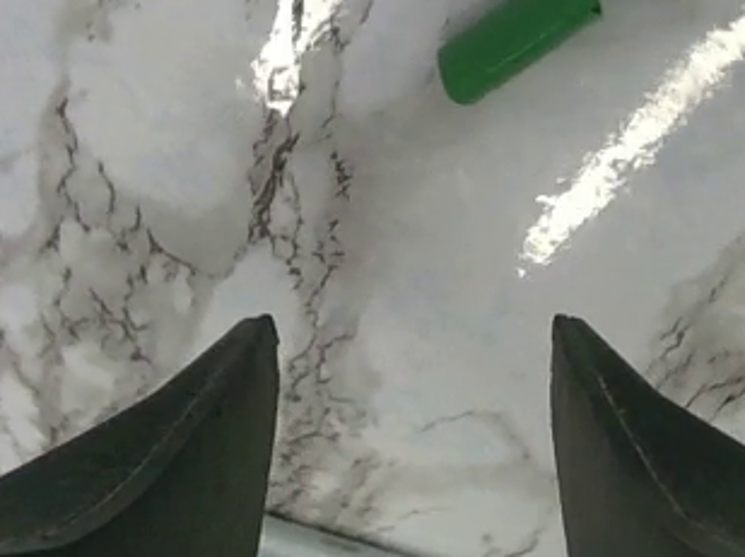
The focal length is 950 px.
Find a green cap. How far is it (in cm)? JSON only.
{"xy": [555, 3], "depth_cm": 16.6}
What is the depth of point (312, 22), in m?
0.18
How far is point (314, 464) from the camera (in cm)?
26.7
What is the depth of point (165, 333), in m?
0.25
